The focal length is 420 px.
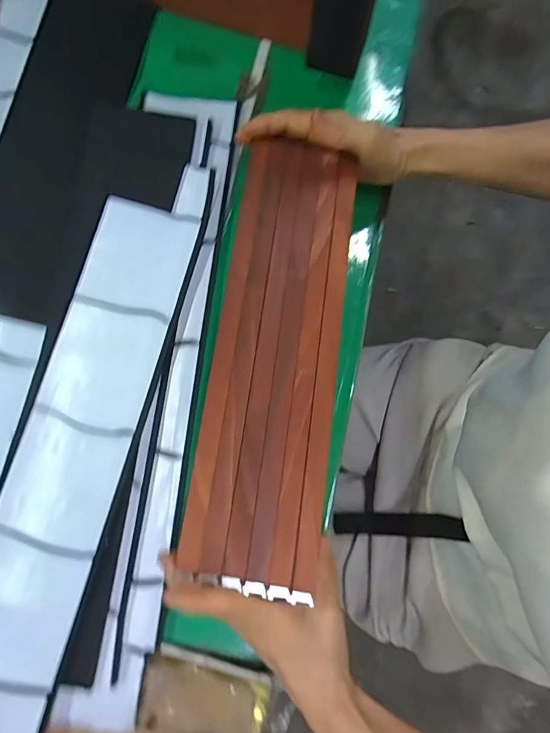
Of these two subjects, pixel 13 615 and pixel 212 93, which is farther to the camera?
pixel 212 93

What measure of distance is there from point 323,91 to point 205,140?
0.14 metres

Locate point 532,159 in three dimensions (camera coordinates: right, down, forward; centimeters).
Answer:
(20.5, -16.5, 33.2)

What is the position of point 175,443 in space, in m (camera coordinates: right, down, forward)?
(-0.085, 0.066, 0.352)

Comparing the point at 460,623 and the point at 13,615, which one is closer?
the point at 13,615

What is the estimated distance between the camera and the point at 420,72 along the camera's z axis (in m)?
1.16

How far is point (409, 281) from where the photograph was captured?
3.509 feet

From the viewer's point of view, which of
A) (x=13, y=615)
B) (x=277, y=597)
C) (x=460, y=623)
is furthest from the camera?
(x=460, y=623)

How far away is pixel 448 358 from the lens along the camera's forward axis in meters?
0.47

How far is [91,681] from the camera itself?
31.5 cm

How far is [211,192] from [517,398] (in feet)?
0.97

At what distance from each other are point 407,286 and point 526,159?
0.76 m

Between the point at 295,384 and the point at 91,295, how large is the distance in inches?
7.91

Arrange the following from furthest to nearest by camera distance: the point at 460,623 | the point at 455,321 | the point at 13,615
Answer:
the point at 455,321
the point at 460,623
the point at 13,615

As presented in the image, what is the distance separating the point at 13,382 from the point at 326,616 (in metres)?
0.31

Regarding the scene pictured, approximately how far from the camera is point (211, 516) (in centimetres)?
27.4

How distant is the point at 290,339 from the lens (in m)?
0.31

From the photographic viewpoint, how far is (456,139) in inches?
13.54

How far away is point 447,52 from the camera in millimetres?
1177

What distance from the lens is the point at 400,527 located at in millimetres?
420

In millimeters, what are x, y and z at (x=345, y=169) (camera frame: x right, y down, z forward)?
(59, -166, 349)

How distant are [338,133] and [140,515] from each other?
1.130 ft

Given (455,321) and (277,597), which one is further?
(455,321)
